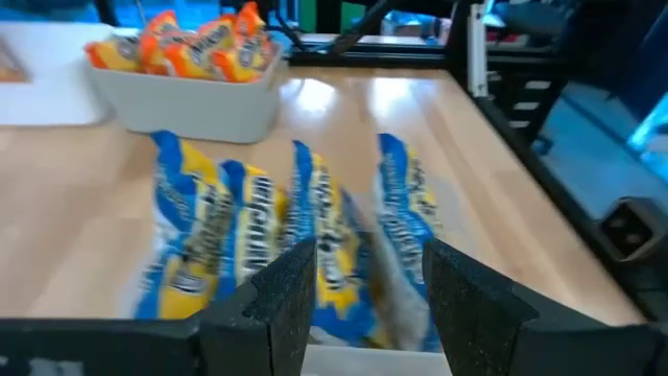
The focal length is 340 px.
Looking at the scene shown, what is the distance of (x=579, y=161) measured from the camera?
74.71 inches

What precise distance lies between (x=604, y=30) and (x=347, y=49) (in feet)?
1.54

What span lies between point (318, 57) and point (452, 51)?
0.788ft

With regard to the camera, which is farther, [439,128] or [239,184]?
[439,128]

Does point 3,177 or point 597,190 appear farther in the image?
point 597,190

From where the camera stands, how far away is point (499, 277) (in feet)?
0.25

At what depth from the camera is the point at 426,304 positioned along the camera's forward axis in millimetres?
163

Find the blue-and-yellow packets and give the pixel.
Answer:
(292, 235)

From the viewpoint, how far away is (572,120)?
226.4 centimetres

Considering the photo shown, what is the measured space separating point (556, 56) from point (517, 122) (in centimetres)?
13.7

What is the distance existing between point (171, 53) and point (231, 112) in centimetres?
8.1

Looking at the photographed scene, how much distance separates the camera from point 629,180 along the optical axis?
1799 millimetres

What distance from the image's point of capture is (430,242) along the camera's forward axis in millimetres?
101

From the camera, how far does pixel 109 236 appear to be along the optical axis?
0.30m

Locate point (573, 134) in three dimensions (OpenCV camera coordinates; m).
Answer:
(1.506, -0.362, 2.130)

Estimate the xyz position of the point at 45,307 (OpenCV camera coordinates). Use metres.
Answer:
(-0.214, 0.086, 0.246)

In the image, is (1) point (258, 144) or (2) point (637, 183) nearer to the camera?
(1) point (258, 144)

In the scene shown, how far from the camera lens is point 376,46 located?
62.7cm
